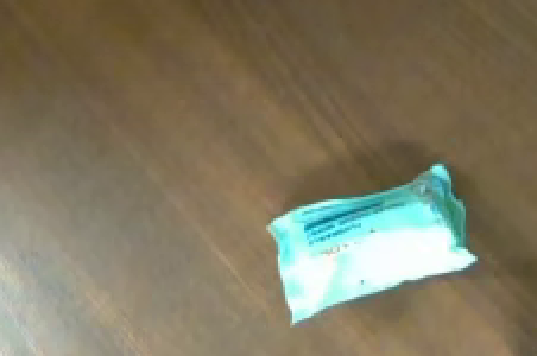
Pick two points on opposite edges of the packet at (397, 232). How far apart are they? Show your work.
True span ~ 11.5 cm
Opposite edges: (281, 270), (464, 211)
Apparent span = sqrt((464 - 281)**2 + (270 - 211)**2) = 192 px
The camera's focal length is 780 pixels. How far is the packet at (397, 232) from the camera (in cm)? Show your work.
Distance from the camera = focal length * true span / apparent span = 780 * 11.5 / 192 = 46.7 cm
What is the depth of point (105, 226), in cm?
51.0
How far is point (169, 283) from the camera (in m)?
0.491
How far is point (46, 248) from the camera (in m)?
0.508
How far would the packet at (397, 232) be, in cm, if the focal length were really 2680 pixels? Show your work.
Distance from the camera = focal length * true span / apparent span = 2680 * 11.5 / 192 = 160.5 cm
